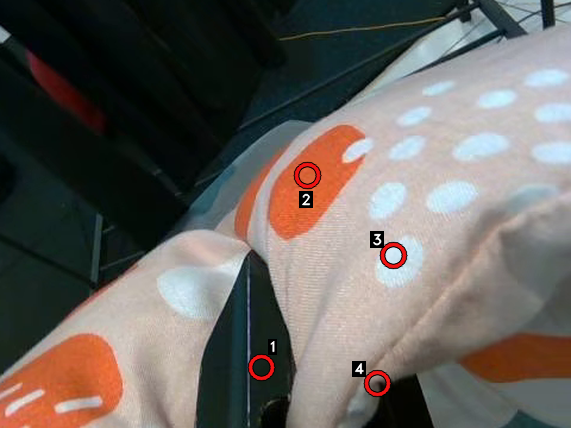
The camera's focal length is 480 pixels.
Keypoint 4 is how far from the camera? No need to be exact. 6 centimetres
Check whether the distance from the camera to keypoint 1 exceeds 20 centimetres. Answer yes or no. no
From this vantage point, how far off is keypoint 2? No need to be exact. 9 centimetres
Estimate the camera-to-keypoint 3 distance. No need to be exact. 6 centimetres
